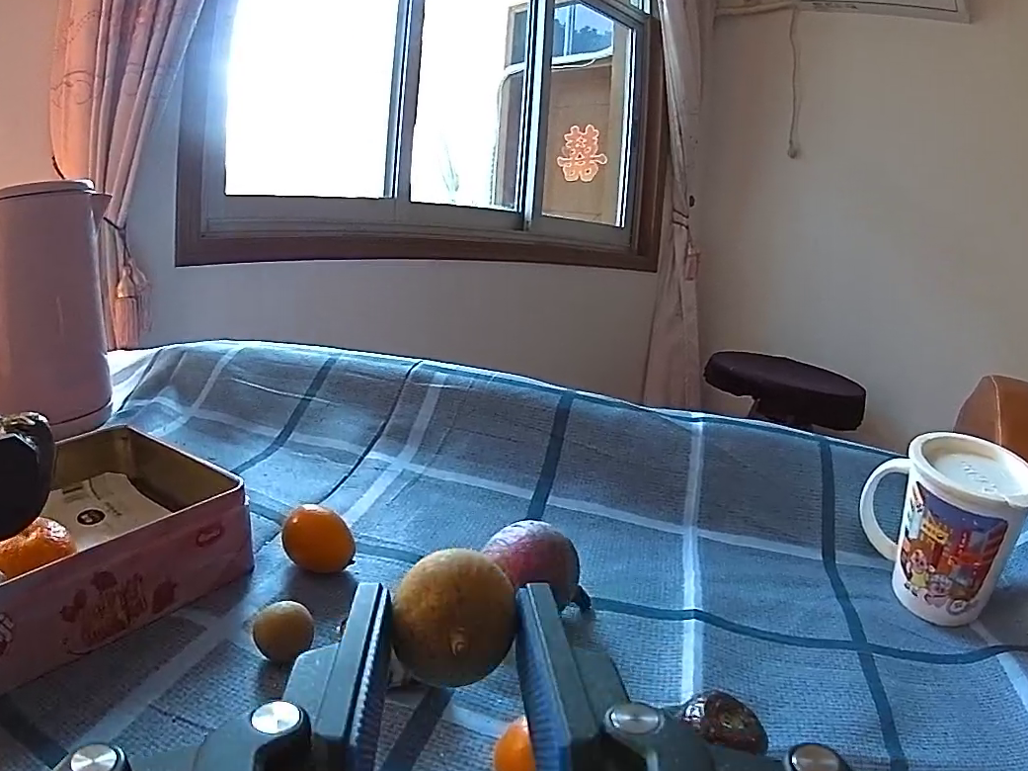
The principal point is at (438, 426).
> Could you estimate the x, y, z coordinates of the mug relative to the camera? I'd like them in inches, and the axes are x forward, y left, z up.
(10.4, -11.4, -2.2)
> pos of the pink kettle relative to cam, x forward, y left, z up, in inches
(17.3, 14.5, 4.2)
